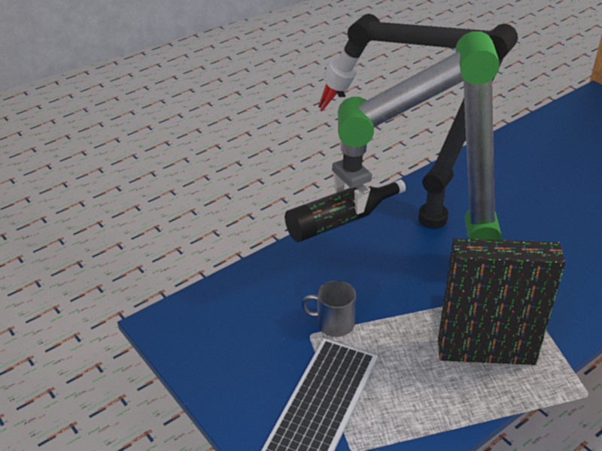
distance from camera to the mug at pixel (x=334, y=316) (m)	1.72
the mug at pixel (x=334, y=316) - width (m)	0.11
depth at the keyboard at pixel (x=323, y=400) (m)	1.61
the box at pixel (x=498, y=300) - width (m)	0.22
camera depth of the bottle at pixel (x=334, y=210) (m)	1.73
